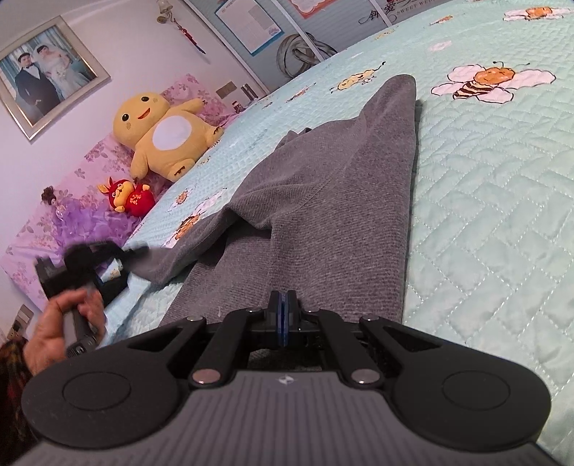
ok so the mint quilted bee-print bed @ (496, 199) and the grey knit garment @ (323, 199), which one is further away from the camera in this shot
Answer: the grey knit garment
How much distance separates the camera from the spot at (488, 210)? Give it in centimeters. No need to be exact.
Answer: about 11 cm
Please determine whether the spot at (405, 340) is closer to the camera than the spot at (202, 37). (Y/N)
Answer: Y
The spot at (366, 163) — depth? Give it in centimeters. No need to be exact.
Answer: about 18 cm
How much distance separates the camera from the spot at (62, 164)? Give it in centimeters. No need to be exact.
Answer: about 113 cm
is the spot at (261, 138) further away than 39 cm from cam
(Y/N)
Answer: Y
